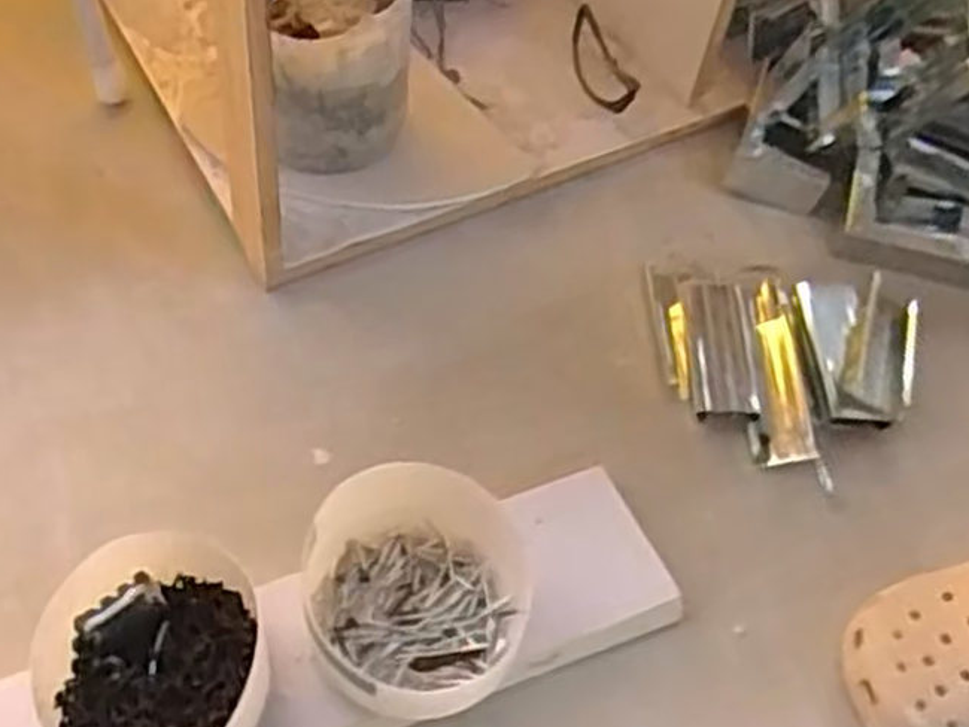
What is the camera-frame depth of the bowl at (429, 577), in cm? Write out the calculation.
Opposite edges: (416, 462), (416, 721)
Real size across the line of sight ≈ 17.7 cm
Size in the image = 721 − 462 = 259 px
Focal length ≈ 1090 px
Depth = focal length × real size ÷ size in the image = 1090 × 17.7 ÷ 259 = 74.5 cm
